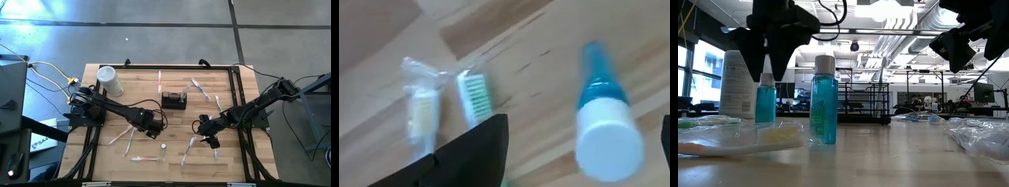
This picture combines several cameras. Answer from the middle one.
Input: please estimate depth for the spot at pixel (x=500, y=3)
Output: The spot at pixel (x=500, y=3) sits about 176 millimetres away.
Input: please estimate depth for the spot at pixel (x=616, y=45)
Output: The spot at pixel (x=616, y=45) sits about 171 millimetres away.
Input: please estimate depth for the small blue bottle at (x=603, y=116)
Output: The small blue bottle at (x=603, y=116) sits about 99 millimetres away.
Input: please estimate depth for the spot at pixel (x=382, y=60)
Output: The spot at pixel (x=382, y=60) sits about 205 millimetres away.
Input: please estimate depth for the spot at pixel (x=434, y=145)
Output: The spot at pixel (x=434, y=145) sits about 222 millimetres away.
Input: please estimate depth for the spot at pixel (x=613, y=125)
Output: The spot at pixel (x=613, y=125) sits about 95 millimetres away.
